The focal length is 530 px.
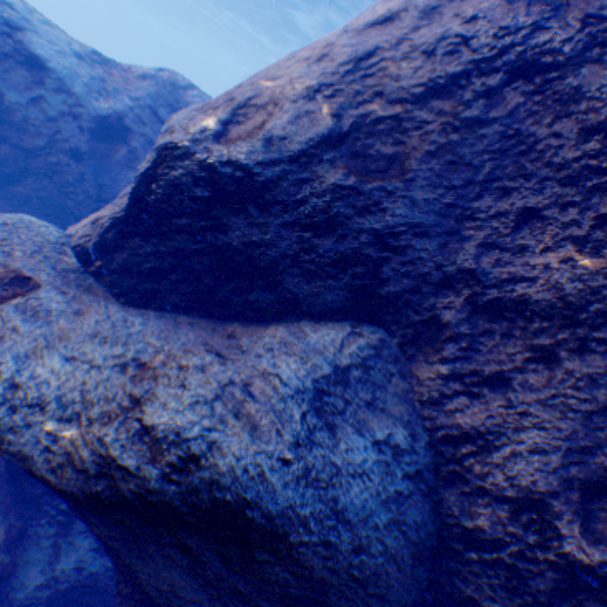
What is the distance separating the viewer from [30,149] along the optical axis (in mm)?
7164

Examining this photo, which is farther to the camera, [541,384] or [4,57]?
[4,57]

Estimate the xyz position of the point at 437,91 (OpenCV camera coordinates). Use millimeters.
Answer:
(1003, -1594, 3761)

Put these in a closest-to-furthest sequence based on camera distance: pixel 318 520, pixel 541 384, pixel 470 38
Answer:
1. pixel 318 520
2. pixel 541 384
3. pixel 470 38

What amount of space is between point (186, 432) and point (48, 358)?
1.12 m

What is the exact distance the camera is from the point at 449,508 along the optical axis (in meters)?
3.63

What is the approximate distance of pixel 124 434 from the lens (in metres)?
3.18

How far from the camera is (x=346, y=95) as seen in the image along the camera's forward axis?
3780 mm

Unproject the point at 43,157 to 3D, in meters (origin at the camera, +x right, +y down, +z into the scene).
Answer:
(-3.64, -2.07, 7.23)

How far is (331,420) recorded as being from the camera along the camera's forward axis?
3.42 meters

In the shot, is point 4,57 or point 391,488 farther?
point 4,57

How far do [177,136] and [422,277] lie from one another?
214cm

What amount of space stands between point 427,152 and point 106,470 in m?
2.91

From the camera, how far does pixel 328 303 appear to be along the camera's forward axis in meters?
3.96

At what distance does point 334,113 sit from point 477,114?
104 centimetres

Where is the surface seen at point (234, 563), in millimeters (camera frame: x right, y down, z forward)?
(-408, 1494, 3381)

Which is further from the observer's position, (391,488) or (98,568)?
(98,568)

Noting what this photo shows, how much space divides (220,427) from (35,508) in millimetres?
3177

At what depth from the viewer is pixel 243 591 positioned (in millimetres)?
3508

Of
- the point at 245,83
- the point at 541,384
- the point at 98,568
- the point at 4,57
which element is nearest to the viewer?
the point at 541,384

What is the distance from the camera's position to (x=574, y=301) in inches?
132

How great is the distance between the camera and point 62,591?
5.29m

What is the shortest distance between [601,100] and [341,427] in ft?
8.78
